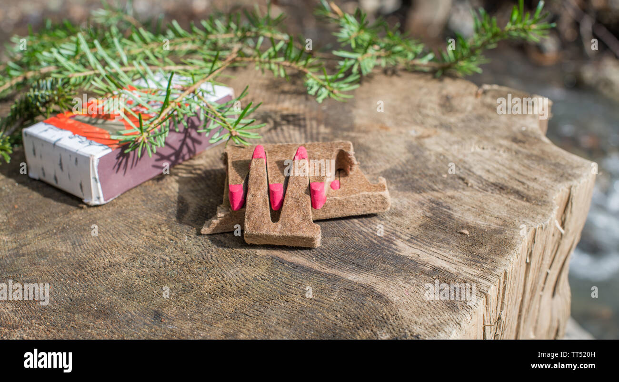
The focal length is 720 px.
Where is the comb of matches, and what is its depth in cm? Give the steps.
Pixel: (293, 191)
Edges: (205, 223), (384, 180)
Apparent size = √((384 − 205)² + (223 − 180)²) = 184 px
Actual size ≈ 9.0 cm
Distance from the camera = focal length × actual size / apparent size = 720 × 9.0 / 184 = 35.2 cm
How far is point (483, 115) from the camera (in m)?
0.447
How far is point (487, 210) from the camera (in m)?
0.366
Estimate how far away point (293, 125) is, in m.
0.434
